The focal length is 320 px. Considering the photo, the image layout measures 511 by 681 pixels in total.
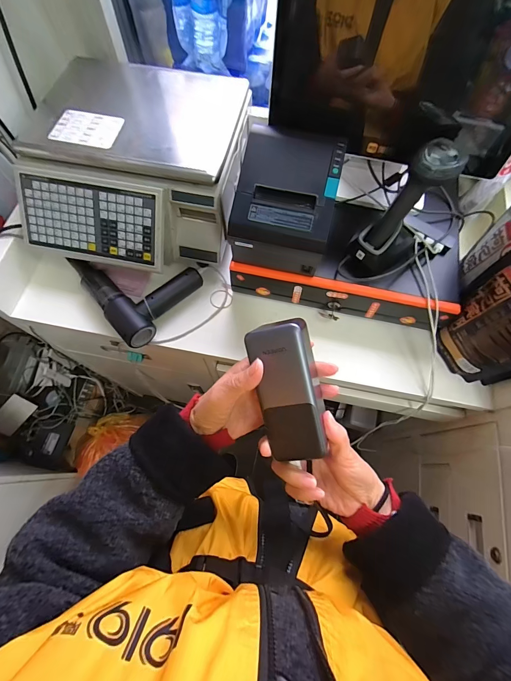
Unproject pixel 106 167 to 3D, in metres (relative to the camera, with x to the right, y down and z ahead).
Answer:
(-0.245, -0.285, 0.521)

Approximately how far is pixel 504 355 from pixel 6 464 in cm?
134.0

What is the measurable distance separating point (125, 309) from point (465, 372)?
2.021 ft

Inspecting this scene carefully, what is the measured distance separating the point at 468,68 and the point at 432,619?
1793mm

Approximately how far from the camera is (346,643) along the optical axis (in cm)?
21.1

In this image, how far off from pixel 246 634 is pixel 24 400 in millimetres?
1176

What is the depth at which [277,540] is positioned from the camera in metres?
0.371

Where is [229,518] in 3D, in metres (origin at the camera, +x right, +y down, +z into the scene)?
(-0.031, 0.216, 0.384)

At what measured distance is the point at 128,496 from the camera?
302 millimetres

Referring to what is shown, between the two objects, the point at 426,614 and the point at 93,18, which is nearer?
the point at 426,614

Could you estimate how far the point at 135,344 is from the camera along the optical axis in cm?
57.8

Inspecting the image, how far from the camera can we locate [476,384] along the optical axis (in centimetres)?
58.8

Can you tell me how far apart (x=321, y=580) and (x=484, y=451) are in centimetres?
42.9

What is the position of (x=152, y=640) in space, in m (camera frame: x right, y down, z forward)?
(-0.062, 0.180, 0.190)

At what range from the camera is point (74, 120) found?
0.538 meters

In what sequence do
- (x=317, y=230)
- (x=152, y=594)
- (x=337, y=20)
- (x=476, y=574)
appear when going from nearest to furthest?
(x=152, y=594), (x=476, y=574), (x=317, y=230), (x=337, y=20)

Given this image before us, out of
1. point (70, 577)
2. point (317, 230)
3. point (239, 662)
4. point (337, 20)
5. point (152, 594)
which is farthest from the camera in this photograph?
point (337, 20)

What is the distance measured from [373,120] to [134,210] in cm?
77.1

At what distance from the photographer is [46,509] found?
0.310m

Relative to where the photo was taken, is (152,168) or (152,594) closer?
(152,594)

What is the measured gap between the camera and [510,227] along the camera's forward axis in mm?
484

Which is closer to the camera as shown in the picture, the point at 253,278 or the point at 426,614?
the point at 426,614

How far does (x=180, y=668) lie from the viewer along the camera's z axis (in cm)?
16.4
